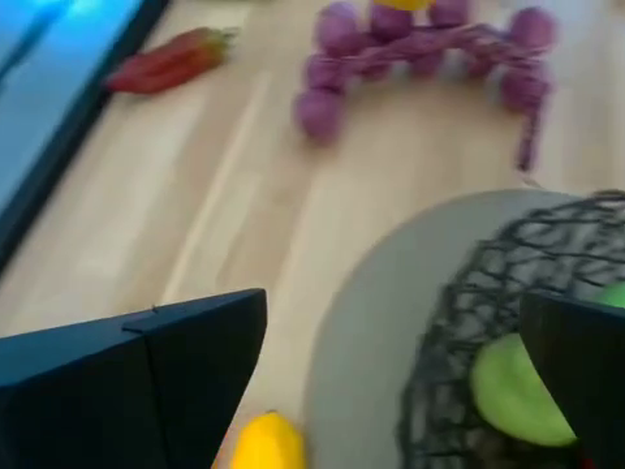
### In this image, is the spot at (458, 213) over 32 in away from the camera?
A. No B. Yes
A

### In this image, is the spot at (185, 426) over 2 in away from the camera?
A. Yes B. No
A

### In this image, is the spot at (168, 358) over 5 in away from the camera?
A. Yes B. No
B

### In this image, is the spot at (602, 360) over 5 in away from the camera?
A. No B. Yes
A

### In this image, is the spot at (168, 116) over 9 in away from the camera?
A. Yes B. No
A

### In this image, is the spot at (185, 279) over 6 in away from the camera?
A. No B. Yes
B

